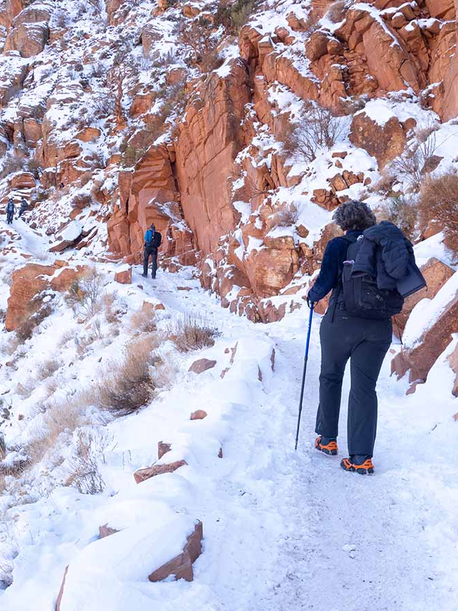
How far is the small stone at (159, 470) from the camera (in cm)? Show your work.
Opposite edges: (133, 478), (185, 460)
Physical size ≈ 38.9 cm
Apparent size = sqrt((185 - 133)^2 + (478 - 460)^2) = 55 px
Focal length ≈ 470 px
Distance = focal length * physical size / apparent size = 470 * 38.9 / 55 = 332.4 cm
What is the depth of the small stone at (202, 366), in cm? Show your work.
Opposite edges: (189, 370), (213, 359)
Physical size ≈ 32.4 cm
Apparent size = sqrt((213 - 189)^2 + (370 - 359)^2) = 26 px
Distance = focal length * physical size / apparent size = 470 * 32.4 / 26 = 585.7 cm
